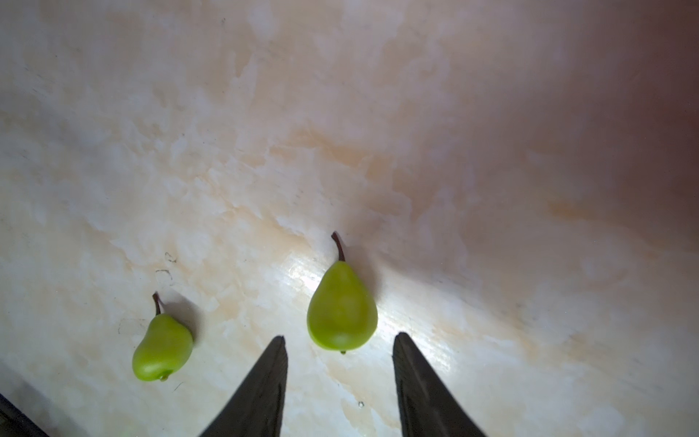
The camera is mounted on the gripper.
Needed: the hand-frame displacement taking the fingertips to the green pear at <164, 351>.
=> Left 101mm, down 46mm, forward 31mm
